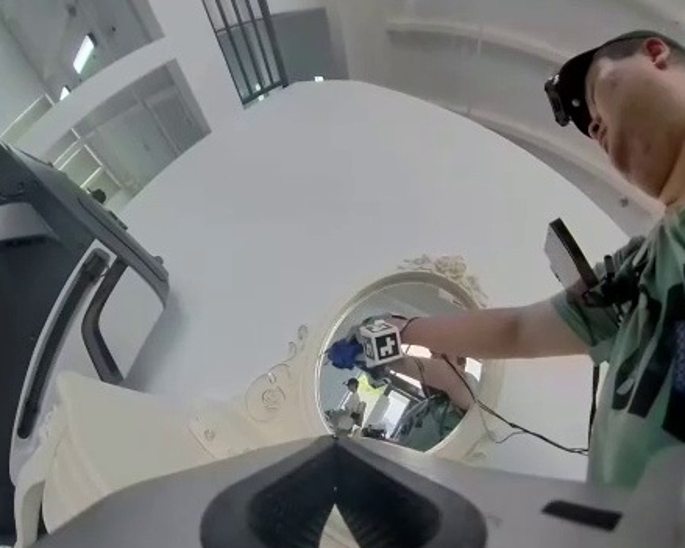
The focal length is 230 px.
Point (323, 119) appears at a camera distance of 66.0 inches.
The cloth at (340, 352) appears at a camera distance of 24.0 inches.
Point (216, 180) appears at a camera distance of 54.9 inches.
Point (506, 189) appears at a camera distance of 40.3 inches.
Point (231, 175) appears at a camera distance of 54.6 inches.
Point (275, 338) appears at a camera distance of 27.9 inches.
